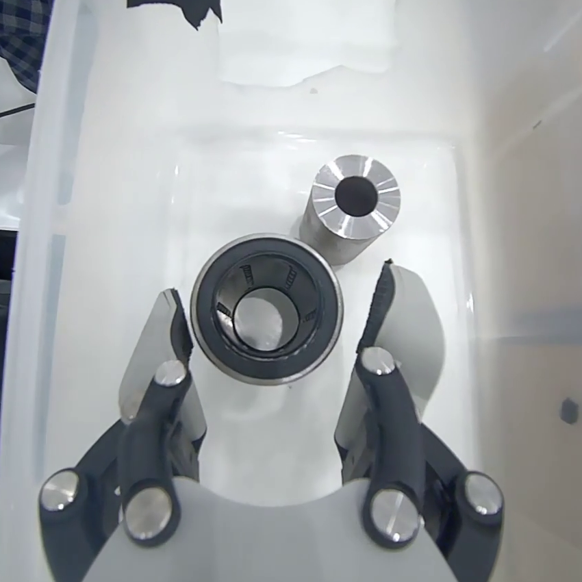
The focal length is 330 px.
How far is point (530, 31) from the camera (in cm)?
12.2
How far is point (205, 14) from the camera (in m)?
0.118
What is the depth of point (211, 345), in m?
0.105
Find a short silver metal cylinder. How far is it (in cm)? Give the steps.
Location: (357, 209)
Opposite edges: (314, 180), (381, 234)
Span in the image = sqrt((381 - 314)**2 + (234 - 180)**2) = 86 px
True span ~ 3.6 cm
Distance = focal length * true span / span in the image = 330 * 3.6 / 86 = 13.8 cm
